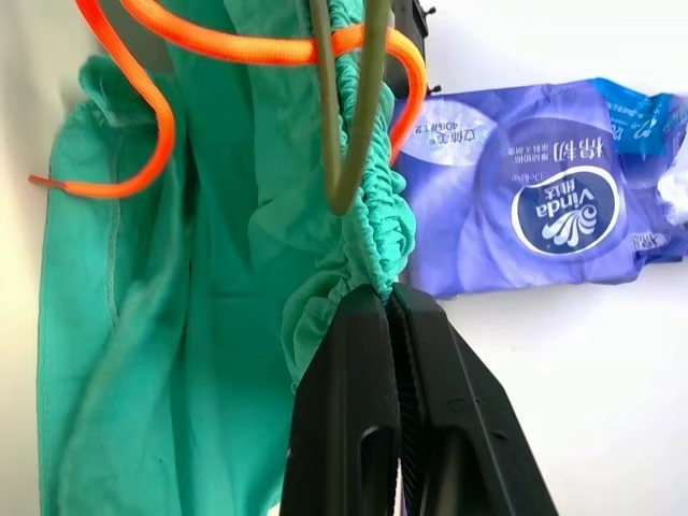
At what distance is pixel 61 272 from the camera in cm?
17.8

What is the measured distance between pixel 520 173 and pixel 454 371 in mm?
486

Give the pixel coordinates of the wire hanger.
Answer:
(369,99)

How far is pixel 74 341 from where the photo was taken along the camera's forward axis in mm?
181

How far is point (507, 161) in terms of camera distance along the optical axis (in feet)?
1.638

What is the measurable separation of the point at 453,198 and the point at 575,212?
14.4 cm

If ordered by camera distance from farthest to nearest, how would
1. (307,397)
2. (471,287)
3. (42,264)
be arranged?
1. (471,287)
2. (42,264)
3. (307,397)

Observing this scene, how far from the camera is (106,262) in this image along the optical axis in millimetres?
190

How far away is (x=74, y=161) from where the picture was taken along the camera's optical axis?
188 millimetres

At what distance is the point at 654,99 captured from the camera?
53.9 cm

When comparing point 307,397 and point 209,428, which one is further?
point 209,428

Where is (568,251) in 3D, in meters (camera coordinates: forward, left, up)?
(0.489, -0.260, 0.008)

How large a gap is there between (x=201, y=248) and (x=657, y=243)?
0.566 m

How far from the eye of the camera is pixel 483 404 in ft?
0.208

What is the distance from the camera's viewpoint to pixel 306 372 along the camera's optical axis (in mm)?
69

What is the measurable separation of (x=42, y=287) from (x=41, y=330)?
0.71 inches

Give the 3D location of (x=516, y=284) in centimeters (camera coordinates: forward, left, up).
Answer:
(48.1, -19.7, -2.9)

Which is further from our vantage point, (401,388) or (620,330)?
(620,330)
